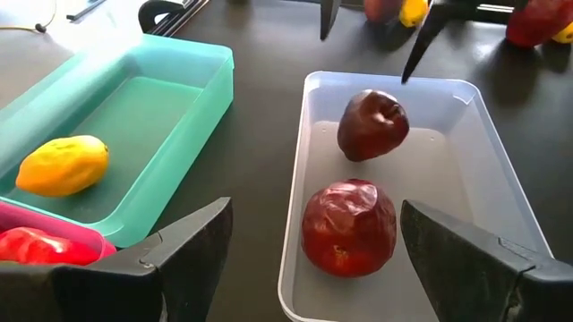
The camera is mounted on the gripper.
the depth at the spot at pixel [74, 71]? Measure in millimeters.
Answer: Around 350mm.
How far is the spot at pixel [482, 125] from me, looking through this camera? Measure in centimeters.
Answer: Somewhere near 28.5cm.
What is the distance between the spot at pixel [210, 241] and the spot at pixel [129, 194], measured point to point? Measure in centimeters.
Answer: Around 17.6cm, point to point.
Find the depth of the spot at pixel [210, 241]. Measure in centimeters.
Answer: It's roughly 8.6cm from the lens.
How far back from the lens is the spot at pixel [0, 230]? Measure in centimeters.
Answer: Close to 24.2cm.
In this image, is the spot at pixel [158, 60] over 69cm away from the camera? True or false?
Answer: false
